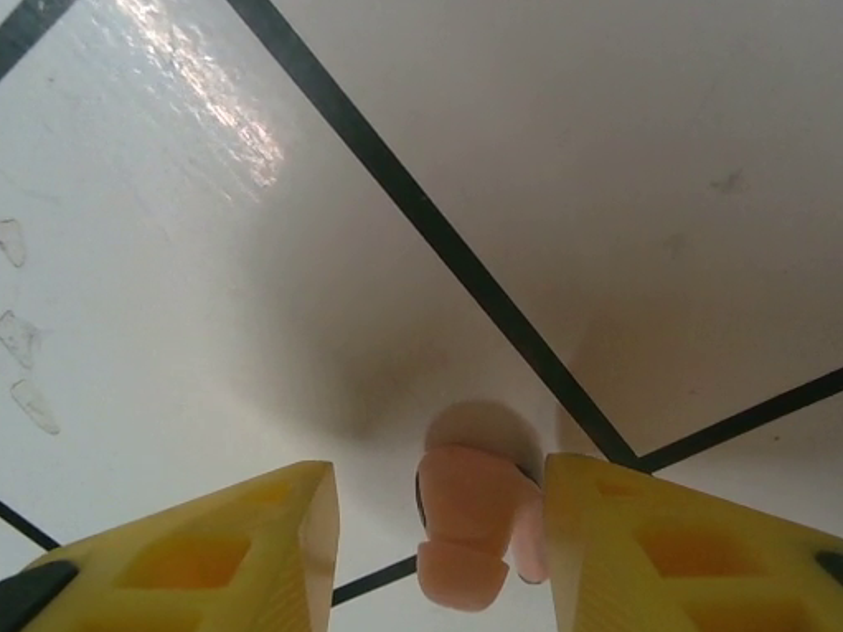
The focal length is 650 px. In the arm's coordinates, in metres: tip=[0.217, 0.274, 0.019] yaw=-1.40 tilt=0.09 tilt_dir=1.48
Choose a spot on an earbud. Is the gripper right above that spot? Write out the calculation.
Earbud: at (466, 533)
Going straight down, the gripper lands at: (437, 491)
Offset right in the picture ≈ 0.003 m
Offset up in the picture ≈ -0.005 m
Picture right, in the arm's axes = (cos(yaw), sin(yaw)) = (cos(-1.40), sin(-1.40)) = (0.170, -0.985)
Picture up, in the arm's axes = (-sin(yaw), cos(yaw)) = (0.985, 0.170)
Move = offset right · picture right + offset up · picture up = 0.003 · (0.170, -0.985) + (-0.005) · (0.985, 0.170) = (-0.004, -0.004) m
Goal = tip + move = (0.217, 0.274) + (-0.004, -0.004) = (0.213, 0.270) m
Distance to move = √((-0.004)² + (-0.004)²) = 0.006 m
Lined up (within 0.02 m)? 0.006 < 0.02, so yes
